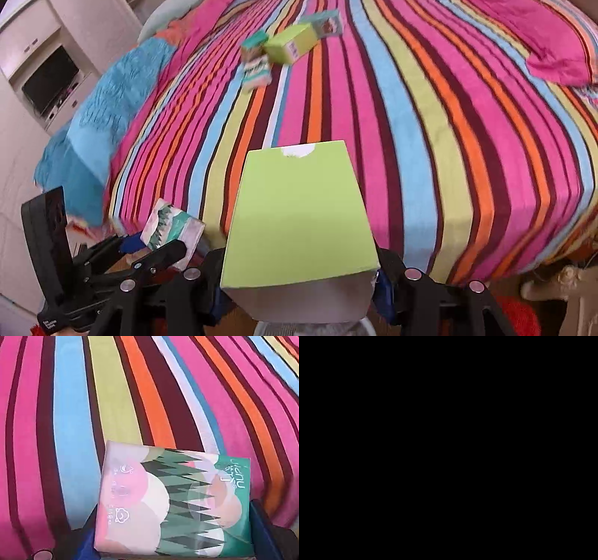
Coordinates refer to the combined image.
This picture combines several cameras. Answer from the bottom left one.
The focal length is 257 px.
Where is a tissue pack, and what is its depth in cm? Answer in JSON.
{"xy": [173, 504], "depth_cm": 10.2}
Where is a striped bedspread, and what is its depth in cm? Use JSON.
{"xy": [11, 384], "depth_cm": 19.5}
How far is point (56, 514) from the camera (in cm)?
15.6
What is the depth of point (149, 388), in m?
0.230
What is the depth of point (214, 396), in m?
0.246
